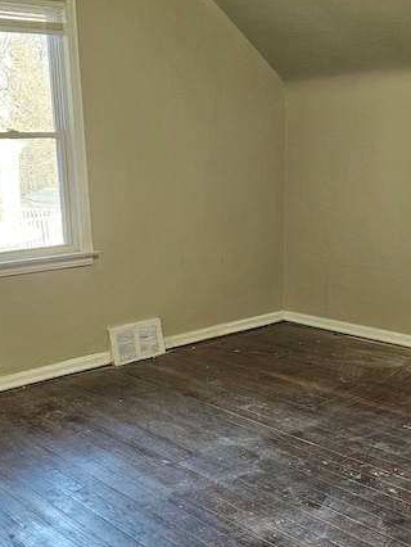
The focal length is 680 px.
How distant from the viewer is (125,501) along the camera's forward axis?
2706mm

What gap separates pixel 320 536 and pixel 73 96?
291cm

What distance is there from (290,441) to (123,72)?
2.55 m

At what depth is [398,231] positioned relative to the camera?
15.8 feet

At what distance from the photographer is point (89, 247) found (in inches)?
170

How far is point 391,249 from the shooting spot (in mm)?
4869

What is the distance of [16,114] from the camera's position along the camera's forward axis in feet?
13.1

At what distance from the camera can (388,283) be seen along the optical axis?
4908mm

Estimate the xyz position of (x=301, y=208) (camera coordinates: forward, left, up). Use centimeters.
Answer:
(540, -74, 50)

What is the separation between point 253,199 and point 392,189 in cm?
104

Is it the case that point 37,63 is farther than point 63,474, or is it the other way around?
point 37,63

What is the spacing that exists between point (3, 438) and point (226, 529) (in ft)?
4.60

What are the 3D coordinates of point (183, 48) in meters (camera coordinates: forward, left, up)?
(4.69, 0.16, 1.51)

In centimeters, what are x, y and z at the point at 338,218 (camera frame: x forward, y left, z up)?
(516, -99, 40)

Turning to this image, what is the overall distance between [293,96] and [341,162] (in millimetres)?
666

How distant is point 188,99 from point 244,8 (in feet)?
2.27

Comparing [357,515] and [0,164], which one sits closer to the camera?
[357,515]

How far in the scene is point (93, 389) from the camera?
13.2 feet

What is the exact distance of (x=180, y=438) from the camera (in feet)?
10.9

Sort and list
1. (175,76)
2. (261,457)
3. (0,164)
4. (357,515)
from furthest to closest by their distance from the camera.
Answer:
(175,76)
(0,164)
(261,457)
(357,515)

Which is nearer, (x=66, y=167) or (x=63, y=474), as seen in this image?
(x=63, y=474)

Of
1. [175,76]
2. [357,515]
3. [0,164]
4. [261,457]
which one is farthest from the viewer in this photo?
[175,76]

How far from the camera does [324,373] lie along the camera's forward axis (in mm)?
4300
